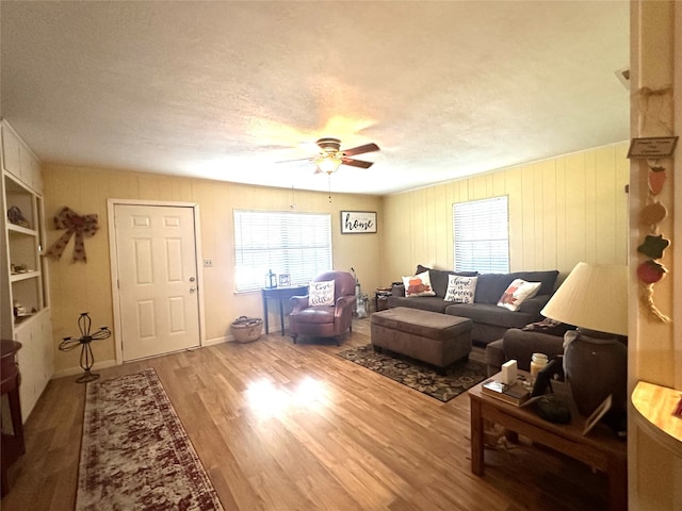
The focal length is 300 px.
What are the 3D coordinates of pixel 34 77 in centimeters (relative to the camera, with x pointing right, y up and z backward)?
(-176, 102, -169)

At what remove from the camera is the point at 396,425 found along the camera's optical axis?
2262 mm

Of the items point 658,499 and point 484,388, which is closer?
point 658,499

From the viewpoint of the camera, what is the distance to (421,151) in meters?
3.33

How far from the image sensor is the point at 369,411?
246cm

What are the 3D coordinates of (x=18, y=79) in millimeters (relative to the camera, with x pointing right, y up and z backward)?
(-1863, 1019, -1708)

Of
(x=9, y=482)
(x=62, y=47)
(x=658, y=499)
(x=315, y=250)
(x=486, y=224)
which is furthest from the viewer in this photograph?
(x=315, y=250)

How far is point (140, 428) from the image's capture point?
2348mm

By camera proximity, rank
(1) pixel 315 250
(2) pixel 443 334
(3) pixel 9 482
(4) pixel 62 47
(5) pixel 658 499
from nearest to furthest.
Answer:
(5) pixel 658 499 → (4) pixel 62 47 → (3) pixel 9 482 → (2) pixel 443 334 → (1) pixel 315 250

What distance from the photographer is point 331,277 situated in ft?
15.9

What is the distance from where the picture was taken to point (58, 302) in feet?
11.1

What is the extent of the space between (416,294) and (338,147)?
9.57ft

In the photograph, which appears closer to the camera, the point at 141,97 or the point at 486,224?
the point at 141,97

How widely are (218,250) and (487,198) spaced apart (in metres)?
4.18

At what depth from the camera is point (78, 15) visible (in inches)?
50.1

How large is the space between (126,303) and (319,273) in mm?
2972

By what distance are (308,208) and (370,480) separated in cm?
431

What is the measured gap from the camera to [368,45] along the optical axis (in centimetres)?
153

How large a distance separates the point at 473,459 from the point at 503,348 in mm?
1128

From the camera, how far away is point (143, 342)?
152 inches

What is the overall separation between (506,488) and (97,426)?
300cm

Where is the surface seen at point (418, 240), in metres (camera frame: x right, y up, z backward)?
(1.48, 0.30, -5.65)

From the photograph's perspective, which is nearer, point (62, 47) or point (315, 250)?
point (62, 47)
